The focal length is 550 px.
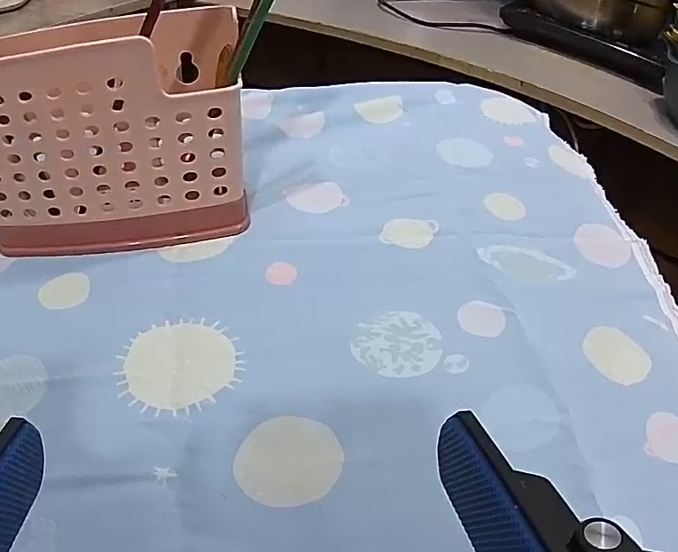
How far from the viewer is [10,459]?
7.8 centimetres

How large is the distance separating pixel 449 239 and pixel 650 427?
0.188 metres

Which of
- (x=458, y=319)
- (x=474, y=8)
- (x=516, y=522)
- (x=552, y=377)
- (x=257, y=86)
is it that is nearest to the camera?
(x=516, y=522)

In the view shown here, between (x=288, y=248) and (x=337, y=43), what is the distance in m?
0.611

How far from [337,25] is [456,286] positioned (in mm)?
550

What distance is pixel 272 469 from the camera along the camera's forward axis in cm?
24.6

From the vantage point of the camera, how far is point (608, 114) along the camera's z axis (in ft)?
1.940

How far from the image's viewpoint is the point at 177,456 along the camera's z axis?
247mm

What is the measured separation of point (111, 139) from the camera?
0.309m

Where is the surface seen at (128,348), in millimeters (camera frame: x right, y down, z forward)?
(-119, 41, 294)

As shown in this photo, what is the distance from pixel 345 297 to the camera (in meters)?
0.336

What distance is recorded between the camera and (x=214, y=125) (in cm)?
32.7

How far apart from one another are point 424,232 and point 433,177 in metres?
0.073

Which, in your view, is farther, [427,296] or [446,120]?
[446,120]

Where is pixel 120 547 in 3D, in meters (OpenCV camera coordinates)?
(-0.091, 0.120, 0.206)

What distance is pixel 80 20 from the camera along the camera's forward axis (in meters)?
0.682

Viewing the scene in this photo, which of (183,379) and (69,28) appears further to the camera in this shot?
(69,28)

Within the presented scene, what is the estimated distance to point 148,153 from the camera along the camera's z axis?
0.323 m

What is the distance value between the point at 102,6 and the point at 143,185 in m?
0.583

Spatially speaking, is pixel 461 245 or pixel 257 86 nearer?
pixel 461 245

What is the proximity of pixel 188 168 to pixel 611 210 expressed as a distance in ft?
1.141

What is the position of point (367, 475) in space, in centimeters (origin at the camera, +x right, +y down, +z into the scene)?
(1.5, 9.2, 24.6)

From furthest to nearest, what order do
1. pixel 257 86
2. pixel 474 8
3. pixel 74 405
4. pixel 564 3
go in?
1. pixel 257 86
2. pixel 474 8
3. pixel 564 3
4. pixel 74 405
